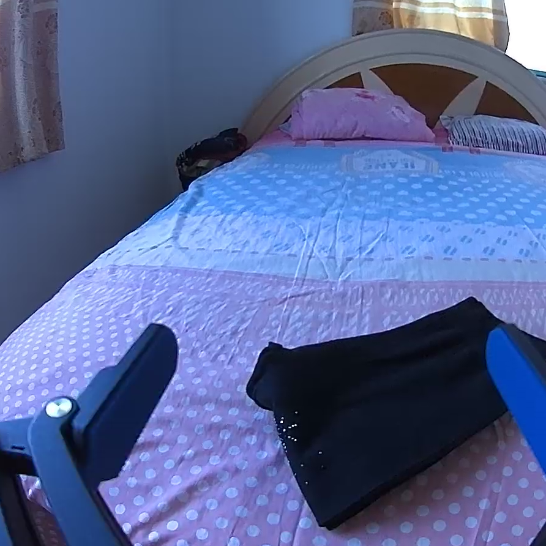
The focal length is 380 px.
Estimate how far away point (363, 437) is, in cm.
25.5
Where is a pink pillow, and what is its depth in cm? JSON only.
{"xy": [341, 112], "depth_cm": 150.4}
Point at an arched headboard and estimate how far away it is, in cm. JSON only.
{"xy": [444, 74], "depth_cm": 177.0}
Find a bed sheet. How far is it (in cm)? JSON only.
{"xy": [294, 245], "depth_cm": 64.8}
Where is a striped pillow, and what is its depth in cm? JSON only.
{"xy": [491, 132], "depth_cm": 157.0}
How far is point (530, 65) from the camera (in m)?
1.832
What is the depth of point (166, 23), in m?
1.803
